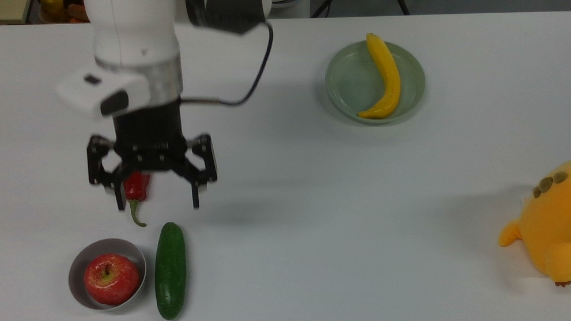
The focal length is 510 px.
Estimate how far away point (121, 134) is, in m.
0.580
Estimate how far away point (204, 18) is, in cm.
56.9
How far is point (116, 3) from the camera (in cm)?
47.4
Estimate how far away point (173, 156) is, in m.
0.626
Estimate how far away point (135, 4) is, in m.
0.478
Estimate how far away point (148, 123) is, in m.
0.565
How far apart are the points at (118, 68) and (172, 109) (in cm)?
7.8
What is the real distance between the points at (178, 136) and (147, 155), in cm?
4.8
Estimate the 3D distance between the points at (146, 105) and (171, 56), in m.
0.058
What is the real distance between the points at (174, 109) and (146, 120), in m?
0.036
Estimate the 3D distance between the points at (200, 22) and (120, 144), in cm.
17.1
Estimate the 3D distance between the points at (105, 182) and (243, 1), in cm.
28.1
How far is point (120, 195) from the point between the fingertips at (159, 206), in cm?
5.3
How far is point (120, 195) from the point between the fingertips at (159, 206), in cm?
5.4
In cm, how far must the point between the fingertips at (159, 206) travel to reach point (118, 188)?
5.9
